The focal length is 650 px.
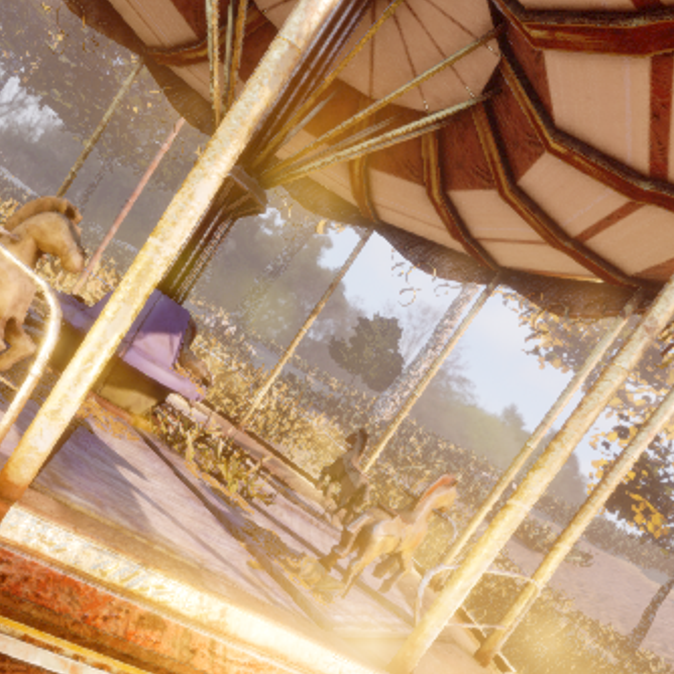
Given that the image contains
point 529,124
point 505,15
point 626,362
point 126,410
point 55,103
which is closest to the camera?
point 626,362

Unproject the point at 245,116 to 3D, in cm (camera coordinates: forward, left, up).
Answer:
(204, 29, 65)

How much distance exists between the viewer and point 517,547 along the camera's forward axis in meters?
24.3

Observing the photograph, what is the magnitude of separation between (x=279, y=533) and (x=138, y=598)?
288 cm

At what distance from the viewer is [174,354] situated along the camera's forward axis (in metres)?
5.46

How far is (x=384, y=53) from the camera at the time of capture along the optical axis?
263 inches

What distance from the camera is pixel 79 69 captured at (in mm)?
39585

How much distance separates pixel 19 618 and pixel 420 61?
19.3ft

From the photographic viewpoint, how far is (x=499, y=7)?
486 centimetres

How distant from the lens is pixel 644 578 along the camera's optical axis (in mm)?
34127

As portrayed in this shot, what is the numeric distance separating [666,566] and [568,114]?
4305 centimetres

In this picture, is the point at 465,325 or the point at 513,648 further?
the point at 513,648

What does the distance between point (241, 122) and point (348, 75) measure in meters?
5.51

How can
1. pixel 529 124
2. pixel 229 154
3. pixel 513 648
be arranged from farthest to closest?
pixel 513 648
pixel 529 124
pixel 229 154

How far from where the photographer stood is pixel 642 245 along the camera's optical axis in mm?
5927

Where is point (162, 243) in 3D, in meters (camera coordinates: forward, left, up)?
(1.98, 0.55, 0.28)

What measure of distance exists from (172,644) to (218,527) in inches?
70.4

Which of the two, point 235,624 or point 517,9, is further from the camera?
point 517,9

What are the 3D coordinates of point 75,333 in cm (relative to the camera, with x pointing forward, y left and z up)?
(505, 215, 2)

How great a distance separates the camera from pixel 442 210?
7456 millimetres

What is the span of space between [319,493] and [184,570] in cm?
574

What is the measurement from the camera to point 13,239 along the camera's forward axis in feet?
8.53
